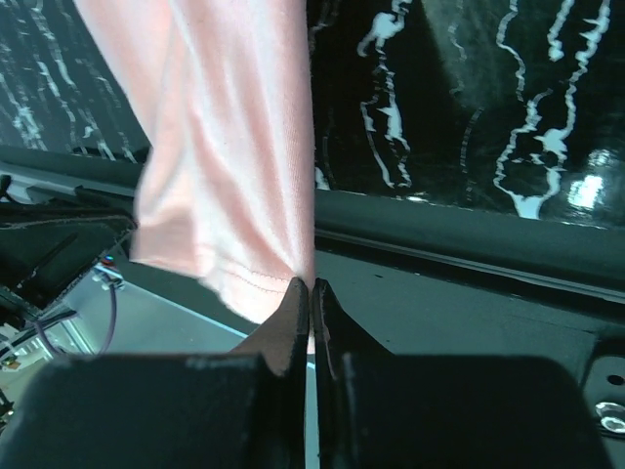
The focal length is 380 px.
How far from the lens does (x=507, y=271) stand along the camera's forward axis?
190mm

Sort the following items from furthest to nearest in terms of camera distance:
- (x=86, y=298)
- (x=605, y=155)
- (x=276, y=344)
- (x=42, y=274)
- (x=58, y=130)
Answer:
(x=86, y=298) → (x=58, y=130) → (x=42, y=274) → (x=605, y=155) → (x=276, y=344)

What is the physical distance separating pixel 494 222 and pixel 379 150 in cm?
6.4

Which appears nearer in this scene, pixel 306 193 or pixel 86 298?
pixel 306 193

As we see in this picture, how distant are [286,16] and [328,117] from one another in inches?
2.32

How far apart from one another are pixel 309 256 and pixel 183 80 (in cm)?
13.6

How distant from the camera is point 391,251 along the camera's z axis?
22.0cm

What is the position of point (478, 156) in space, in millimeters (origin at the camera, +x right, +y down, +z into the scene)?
(68, -35, 161)

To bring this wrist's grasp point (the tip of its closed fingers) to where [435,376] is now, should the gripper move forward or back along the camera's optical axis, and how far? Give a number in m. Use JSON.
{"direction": "back", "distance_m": 0.116}

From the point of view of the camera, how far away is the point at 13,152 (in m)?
0.481

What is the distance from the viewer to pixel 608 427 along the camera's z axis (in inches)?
7.22

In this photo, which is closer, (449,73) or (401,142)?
(449,73)

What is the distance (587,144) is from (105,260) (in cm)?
49.7

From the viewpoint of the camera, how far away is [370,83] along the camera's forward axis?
17.1 cm

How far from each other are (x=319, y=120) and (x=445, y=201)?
0.075 metres

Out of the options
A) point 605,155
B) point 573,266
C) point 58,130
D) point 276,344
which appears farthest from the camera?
point 58,130

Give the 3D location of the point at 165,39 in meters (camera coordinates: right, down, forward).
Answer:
(-0.086, -0.114, 0.217)

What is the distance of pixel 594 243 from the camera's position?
159mm

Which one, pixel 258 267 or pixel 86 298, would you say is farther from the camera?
pixel 86 298

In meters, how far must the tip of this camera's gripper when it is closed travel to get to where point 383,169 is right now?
0.076

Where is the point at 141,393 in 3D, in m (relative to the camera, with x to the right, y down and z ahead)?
(-0.015, 0.013, 0.032)

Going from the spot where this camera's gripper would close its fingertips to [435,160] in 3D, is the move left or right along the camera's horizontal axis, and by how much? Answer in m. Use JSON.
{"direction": "right", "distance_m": 0.055}

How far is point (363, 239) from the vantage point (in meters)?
0.226

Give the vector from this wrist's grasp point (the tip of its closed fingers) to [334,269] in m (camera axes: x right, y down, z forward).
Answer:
(0.013, 0.000, 0.097)

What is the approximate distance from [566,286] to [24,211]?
317mm

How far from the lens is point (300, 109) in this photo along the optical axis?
14.5cm

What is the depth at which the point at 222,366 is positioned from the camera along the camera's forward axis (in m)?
0.034
